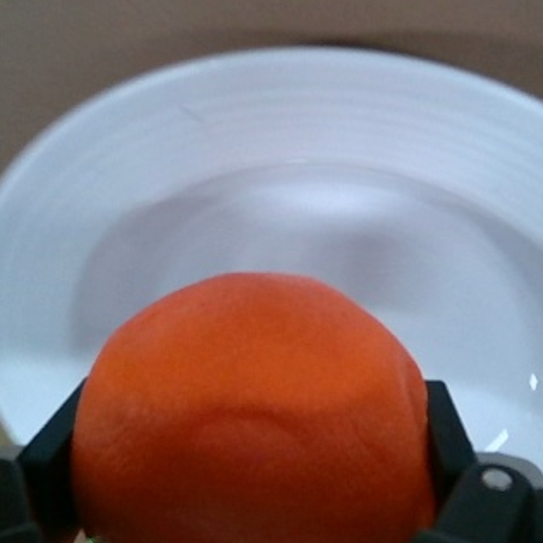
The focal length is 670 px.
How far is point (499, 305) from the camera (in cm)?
19.6
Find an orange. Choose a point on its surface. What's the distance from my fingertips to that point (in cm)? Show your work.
Where the fingertips would meet: at (264, 429), depth ≈ 16.4 cm
Orange: at (250, 440), depth ≈ 11.1 cm
Forward = object depth - fingertip depth = 11.1 - 16.4 = -5.3 cm
Right of the fingertips ≈ 0.1 cm
Down from the fingertips ≈ -1.8 cm
Straight-line distance = √(forward² + right² + down²) = √((-5.3)² + 0.1² + (-1.8)²) = 5.6 cm
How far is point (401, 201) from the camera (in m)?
0.180
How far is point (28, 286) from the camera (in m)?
0.203
